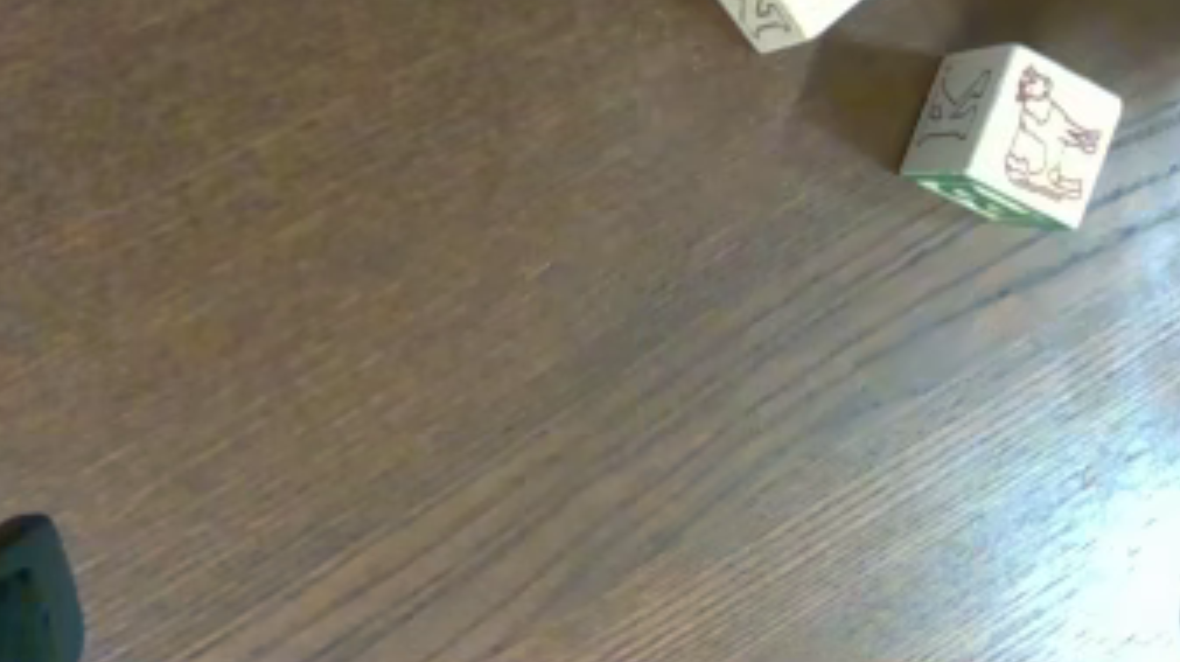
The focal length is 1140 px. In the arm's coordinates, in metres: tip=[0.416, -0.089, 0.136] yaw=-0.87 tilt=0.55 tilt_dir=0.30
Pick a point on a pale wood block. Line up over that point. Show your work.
Pale wood block: pixel (1013, 120)
Spot straight below the gripper: (472, 360)
Error right in the image ≈ 0.107 m
Error up in the image ≈ 0.051 m
Image right, in the arm's axes = (cos(yaw), sin(yaw)) = (cos(-0.87), sin(-0.87)) = (0.645, -0.764)
Image up, in the arm's axes = (-sin(yaw), cos(yaw)) = (0.764, 0.645)
Move = error right × image right + error up × image up = 0.107 × (0.645, -0.764) + 0.051 × (0.764, 0.645) = (0.108, -0.049) m
Target = tip + move = (0.416, -0.089) + (0.108, -0.049) = (0.524, -0.138) m
Length of the move = √(0.108² + (-0.049)²) = 0.119 m
Lined up before the move (within 0.02 m)? 0.119 ≥ 0.02, so no
